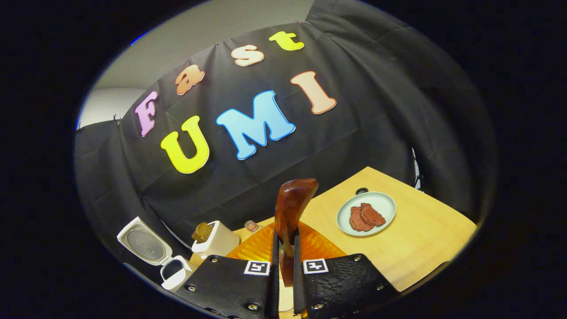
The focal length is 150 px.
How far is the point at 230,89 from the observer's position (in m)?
0.660

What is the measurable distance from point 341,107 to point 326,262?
794 mm

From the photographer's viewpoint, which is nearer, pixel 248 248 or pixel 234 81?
pixel 248 248

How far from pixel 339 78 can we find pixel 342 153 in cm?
50.8

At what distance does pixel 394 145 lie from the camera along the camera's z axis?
658mm

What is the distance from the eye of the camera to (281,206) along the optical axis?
3.82 inches

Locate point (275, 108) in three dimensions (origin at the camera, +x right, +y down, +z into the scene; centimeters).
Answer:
(-5.2, -31.0, 69.1)

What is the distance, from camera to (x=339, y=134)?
28.07 inches

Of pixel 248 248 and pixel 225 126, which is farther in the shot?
pixel 225 126

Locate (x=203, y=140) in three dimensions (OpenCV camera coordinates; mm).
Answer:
(-462, -138, 704)

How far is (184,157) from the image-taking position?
2.302 ft

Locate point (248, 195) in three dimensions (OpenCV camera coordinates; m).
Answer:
(-0.209, 0.215, 0.776)

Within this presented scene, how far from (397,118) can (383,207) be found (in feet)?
1.854

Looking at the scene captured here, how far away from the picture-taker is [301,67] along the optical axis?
2.118 feet

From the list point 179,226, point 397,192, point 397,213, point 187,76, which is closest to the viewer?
point 397,213

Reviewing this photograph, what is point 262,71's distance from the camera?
25.40 inches

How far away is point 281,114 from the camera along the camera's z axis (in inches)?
27.47

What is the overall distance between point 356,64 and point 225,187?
3.844 feet

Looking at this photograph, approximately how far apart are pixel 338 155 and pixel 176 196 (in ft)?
3.522

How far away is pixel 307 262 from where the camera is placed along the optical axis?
0.213ft

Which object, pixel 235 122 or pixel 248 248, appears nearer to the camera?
pixel 248 248

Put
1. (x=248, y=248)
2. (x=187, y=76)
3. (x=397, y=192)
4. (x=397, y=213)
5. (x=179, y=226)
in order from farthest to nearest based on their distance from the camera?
(x=179, y=226)
(x=187, y=76)
(x=397, y=192)
(x=397, y=213)
(x=248, y=248)

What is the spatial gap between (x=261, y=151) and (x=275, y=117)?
0.215 meters
